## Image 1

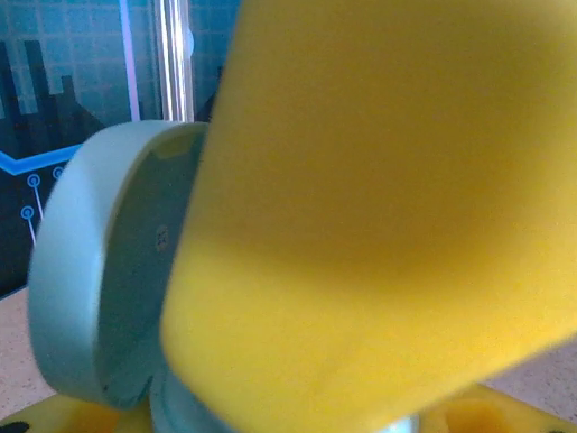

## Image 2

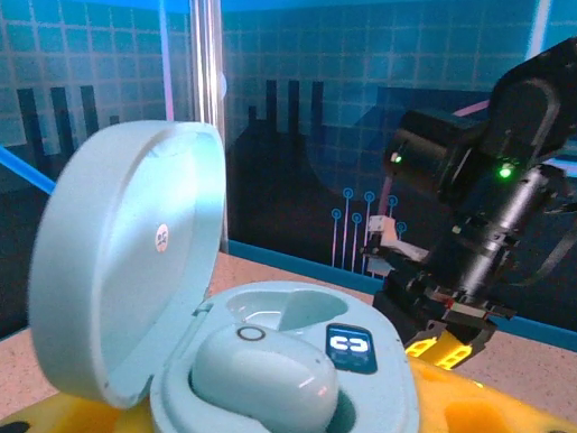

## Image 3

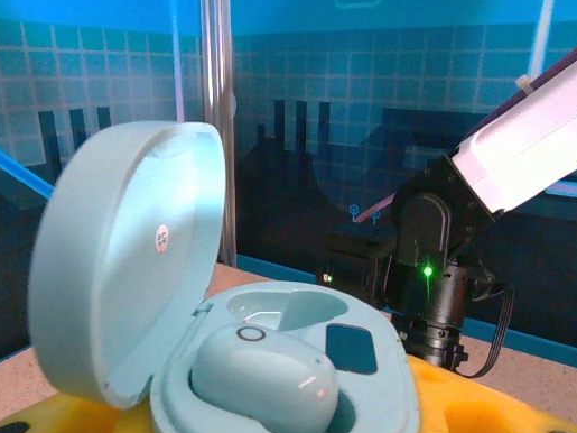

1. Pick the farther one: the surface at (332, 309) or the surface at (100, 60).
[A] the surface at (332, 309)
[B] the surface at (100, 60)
B
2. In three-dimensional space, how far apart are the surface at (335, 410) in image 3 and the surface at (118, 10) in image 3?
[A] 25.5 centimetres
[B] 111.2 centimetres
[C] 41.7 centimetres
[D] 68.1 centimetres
D
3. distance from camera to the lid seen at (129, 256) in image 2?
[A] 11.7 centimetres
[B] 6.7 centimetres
B
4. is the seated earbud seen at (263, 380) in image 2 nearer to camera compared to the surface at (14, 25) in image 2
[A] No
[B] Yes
B
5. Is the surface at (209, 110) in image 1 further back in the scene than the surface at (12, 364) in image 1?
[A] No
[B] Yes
B
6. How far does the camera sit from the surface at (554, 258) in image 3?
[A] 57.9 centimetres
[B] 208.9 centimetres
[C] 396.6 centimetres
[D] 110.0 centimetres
A
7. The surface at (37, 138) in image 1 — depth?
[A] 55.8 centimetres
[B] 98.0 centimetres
A
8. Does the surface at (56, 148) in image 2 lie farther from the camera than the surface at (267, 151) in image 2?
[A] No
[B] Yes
A
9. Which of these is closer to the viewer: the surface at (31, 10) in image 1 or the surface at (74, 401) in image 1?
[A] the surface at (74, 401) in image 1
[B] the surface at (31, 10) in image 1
A
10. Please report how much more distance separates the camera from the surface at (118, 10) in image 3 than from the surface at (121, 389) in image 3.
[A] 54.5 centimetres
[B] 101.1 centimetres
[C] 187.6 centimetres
A
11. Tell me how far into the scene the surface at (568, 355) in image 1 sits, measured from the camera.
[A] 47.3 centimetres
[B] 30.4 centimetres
A
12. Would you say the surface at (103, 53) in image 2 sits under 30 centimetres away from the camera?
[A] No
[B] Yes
A
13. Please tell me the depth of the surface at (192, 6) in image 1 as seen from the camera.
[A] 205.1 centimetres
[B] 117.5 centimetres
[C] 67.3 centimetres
C
